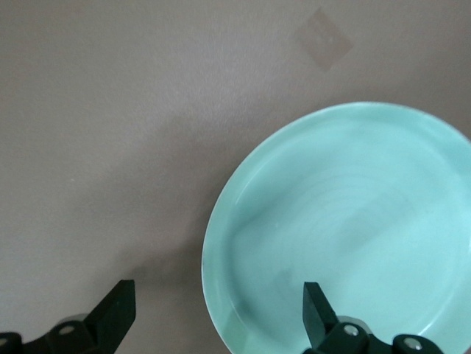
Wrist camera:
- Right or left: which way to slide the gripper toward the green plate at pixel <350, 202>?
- Right
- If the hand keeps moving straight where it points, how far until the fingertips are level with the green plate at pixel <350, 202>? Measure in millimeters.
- Approx. 16 millimeters
